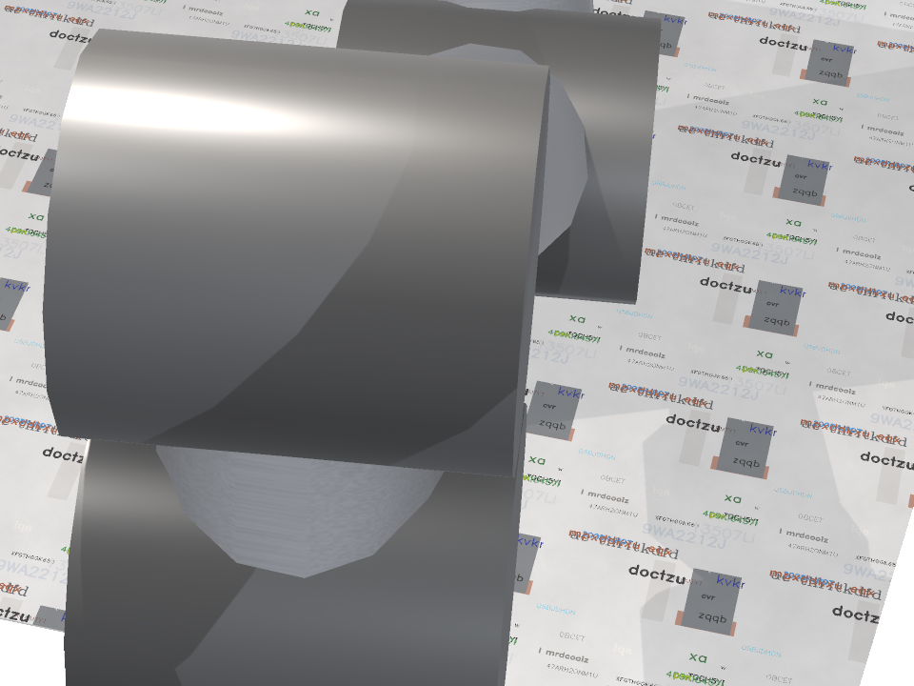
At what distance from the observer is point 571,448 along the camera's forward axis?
209.3cm

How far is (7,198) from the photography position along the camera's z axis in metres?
2.259

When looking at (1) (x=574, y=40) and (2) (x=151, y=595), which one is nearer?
(2) (x=151, y=595)

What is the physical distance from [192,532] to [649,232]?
62.07 inches

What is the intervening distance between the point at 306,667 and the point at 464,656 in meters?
0.040

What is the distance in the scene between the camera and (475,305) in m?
0.628

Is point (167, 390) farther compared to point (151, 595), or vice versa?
point (151, 595)

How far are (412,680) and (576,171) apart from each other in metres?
0.257

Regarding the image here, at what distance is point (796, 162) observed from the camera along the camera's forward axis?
2.309m

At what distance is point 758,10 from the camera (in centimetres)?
243.9

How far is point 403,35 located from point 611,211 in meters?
0.095

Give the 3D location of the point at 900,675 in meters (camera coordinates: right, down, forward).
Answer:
(0.068, 0.051, 0.421)

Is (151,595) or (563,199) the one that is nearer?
(151,595)

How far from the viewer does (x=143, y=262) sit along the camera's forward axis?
63.2 cm

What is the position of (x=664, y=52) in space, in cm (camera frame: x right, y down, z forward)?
(18.0, -25.3, 239.8)

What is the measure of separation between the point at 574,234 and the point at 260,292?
0.323 metres

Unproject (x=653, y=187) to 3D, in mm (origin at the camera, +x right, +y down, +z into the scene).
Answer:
(163, -129, 2285)

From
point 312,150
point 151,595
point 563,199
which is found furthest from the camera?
point 563,199

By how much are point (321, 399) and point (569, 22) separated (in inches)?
13.75

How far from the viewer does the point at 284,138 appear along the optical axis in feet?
2.084

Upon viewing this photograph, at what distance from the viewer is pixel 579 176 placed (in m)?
0.910

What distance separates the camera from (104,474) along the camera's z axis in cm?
70.0

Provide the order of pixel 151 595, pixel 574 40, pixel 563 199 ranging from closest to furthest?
pixel 151 595
pixel 563 199
pixel 574 40
